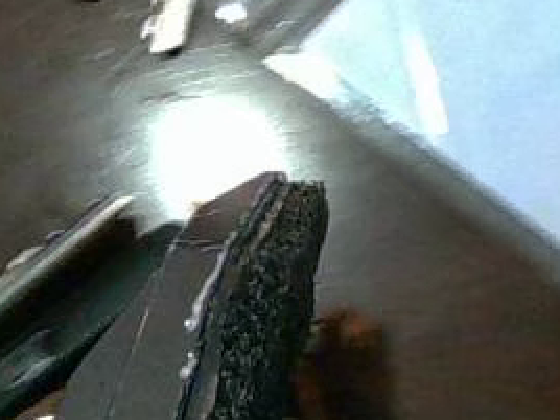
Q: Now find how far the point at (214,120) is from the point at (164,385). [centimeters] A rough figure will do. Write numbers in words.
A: eight centimetres
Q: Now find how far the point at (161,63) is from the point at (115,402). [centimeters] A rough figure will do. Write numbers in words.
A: ten centimetres
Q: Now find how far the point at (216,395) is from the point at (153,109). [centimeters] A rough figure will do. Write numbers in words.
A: eight centimetres
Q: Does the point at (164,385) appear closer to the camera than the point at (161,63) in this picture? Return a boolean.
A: true
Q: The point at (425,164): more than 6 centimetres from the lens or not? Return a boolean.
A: true
